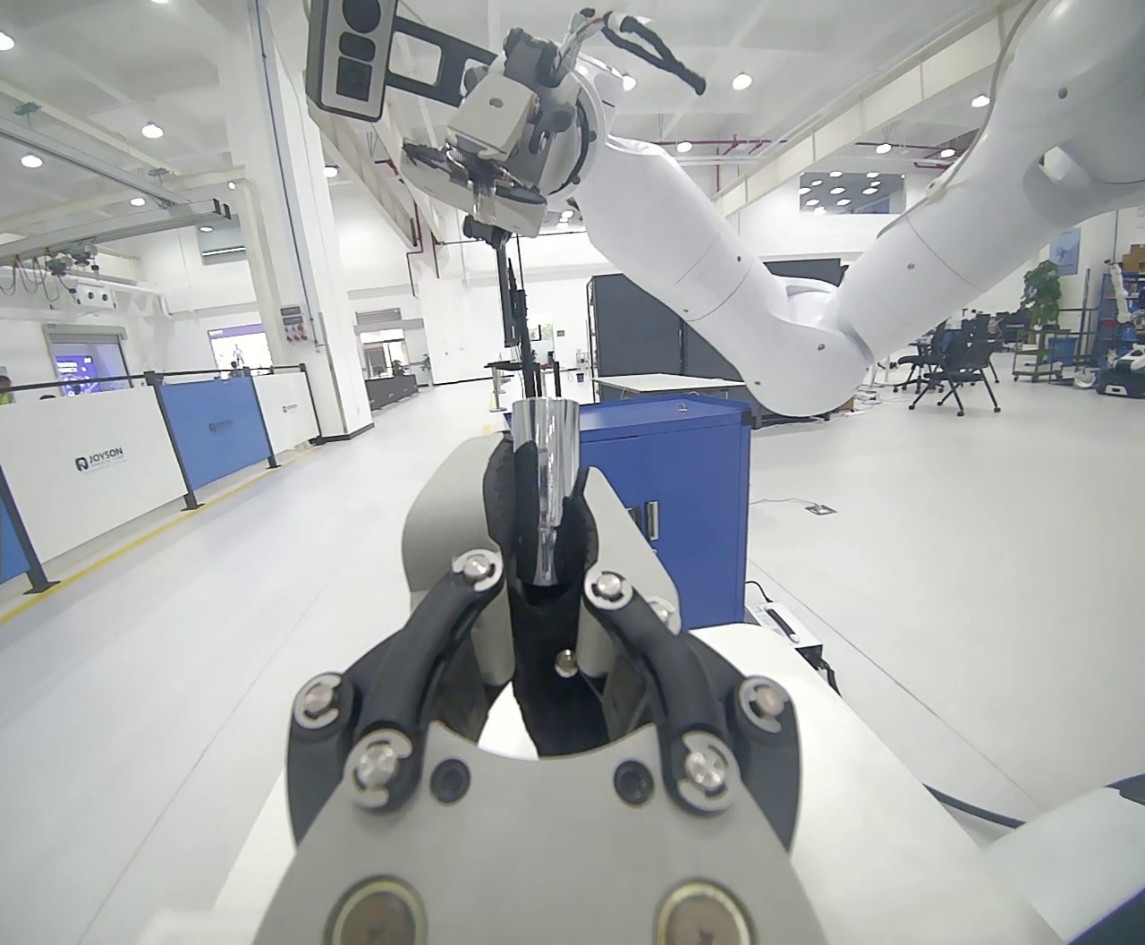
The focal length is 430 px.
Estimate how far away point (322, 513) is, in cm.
312.8
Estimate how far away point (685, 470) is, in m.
1.110
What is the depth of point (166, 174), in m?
4.448
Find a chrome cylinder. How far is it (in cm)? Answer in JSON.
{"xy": [547, 424], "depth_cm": 11.7}
